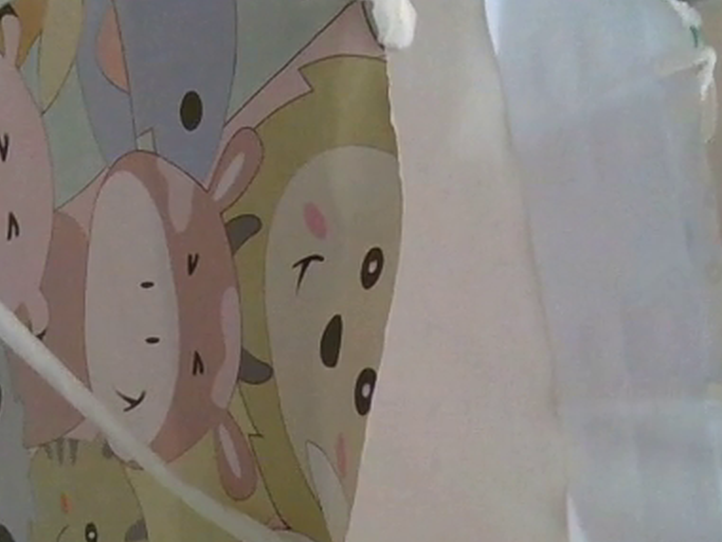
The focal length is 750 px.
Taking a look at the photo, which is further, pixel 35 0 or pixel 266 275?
pixel 35 0

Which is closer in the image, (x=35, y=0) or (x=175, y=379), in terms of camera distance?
(x=175, y=379)

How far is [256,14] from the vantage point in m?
0.100

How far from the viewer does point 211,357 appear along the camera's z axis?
0.108 meters

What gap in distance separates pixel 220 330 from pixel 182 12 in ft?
0.153

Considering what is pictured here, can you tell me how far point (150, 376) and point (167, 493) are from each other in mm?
19

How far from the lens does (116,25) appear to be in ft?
0.396

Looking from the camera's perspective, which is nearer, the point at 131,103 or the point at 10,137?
the point at 131,103

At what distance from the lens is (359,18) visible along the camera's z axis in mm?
89

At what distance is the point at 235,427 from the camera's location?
4.11 inches

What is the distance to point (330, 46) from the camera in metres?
0.091

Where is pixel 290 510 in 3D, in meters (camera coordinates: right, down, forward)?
(-0.009, 0.032, 0.096)

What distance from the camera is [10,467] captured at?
0.515ft

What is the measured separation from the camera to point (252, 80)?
100mm

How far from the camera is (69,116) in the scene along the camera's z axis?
0.433ft

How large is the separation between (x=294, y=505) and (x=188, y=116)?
0.057m

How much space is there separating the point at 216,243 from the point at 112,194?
0.097ft

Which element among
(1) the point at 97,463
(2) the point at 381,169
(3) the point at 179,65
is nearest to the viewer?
(2) the point at 381,169

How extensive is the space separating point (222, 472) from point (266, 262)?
33mm

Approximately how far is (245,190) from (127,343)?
0.130 feet

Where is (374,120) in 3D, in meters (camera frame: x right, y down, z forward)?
(0.001, -0.018, 0.089)

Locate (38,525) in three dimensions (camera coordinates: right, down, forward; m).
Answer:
(-0.068, 0.054, 0.150)

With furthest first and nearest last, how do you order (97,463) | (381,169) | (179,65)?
(97,463) > (179,65) > (381,169)
